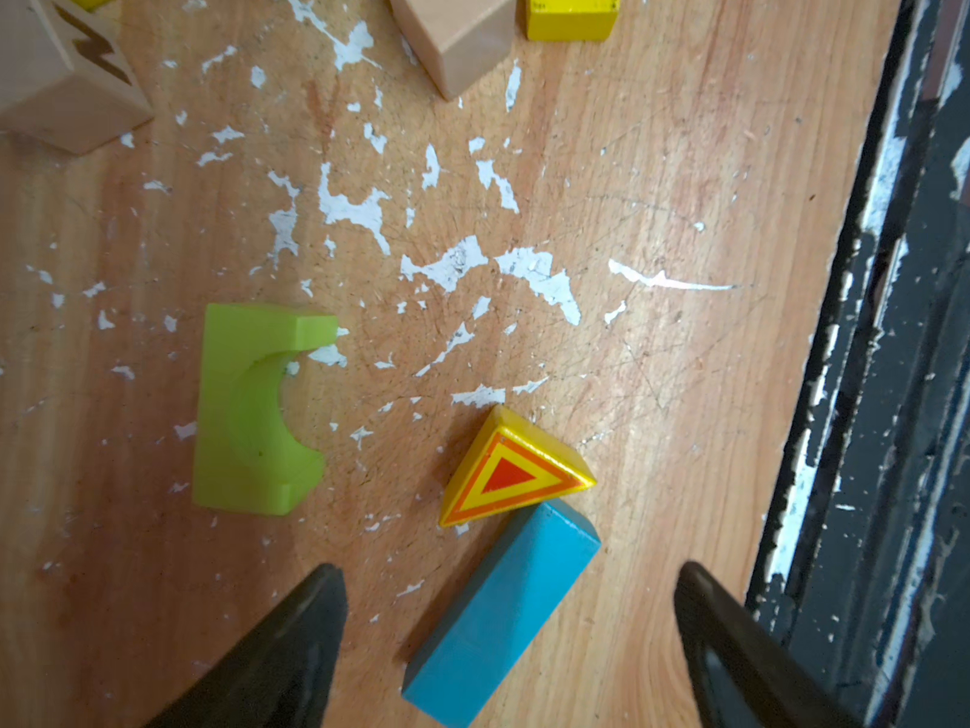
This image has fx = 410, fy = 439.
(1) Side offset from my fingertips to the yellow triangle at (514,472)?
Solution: My estimate is 0.1 inches to the right.
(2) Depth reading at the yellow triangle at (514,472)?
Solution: Approximately 5.2 inches.
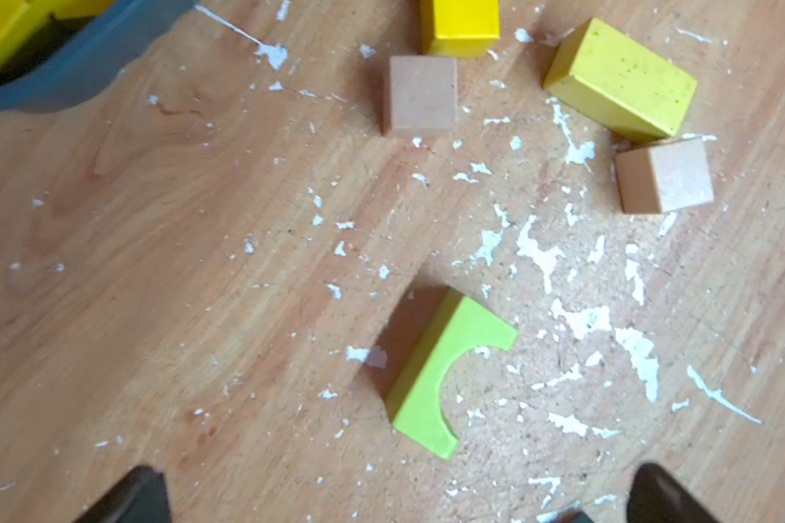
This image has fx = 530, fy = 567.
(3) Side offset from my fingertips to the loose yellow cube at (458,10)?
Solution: My estimate is 1.1 inches to the right.
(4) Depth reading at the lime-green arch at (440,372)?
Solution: Approximately 8.8 inches.
